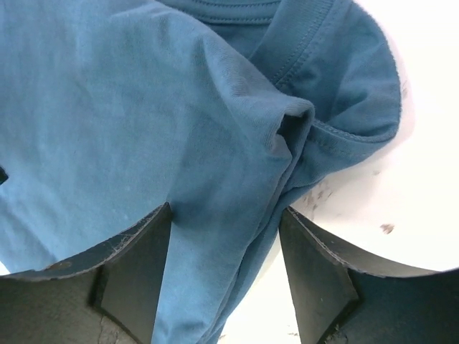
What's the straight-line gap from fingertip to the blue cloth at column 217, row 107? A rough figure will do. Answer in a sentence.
The distance separating the blue cloth at column 217, row 107 from the fingertips is 6 centimetres.
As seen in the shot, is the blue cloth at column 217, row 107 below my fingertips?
No.
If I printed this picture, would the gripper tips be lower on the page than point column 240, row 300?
No.
